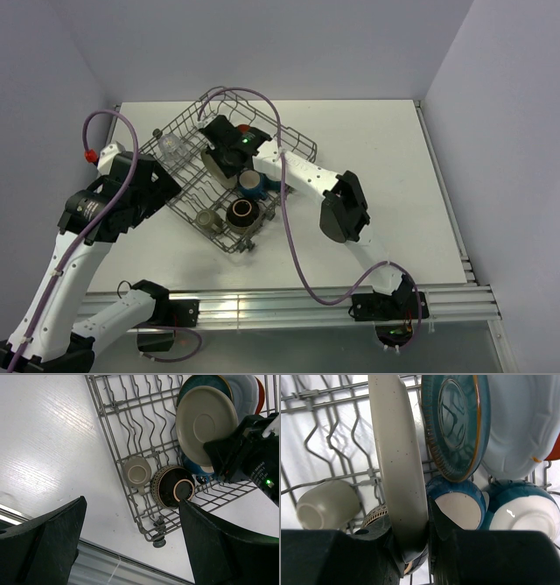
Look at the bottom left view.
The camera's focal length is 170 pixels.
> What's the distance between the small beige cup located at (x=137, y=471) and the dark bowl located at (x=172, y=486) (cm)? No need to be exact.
9cm
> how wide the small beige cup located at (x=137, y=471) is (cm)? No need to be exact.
6cm
